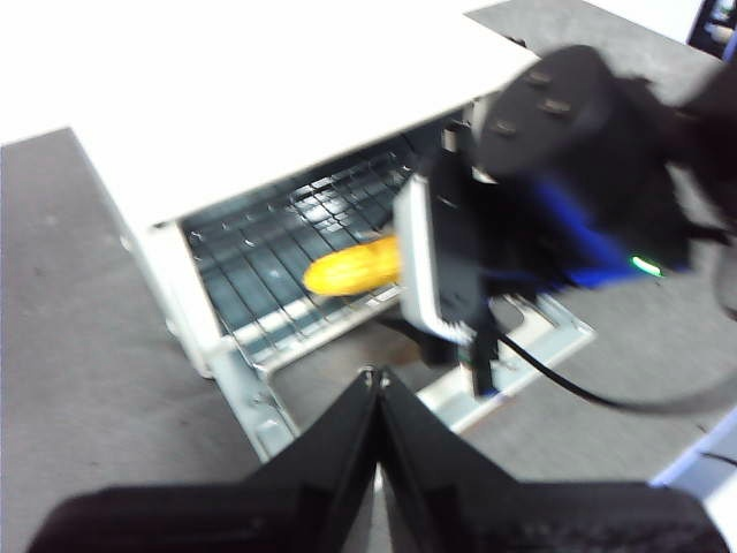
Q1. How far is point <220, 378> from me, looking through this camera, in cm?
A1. 43.8

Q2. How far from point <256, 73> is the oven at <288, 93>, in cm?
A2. 4.2

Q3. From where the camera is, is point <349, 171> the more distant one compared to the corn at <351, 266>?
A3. yes

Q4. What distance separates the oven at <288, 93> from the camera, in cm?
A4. 39.9

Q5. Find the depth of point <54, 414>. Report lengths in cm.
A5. 44.7

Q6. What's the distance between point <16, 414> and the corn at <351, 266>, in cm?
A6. 31.3

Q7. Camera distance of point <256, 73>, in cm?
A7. 42.0

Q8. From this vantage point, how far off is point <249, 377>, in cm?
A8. 45.0

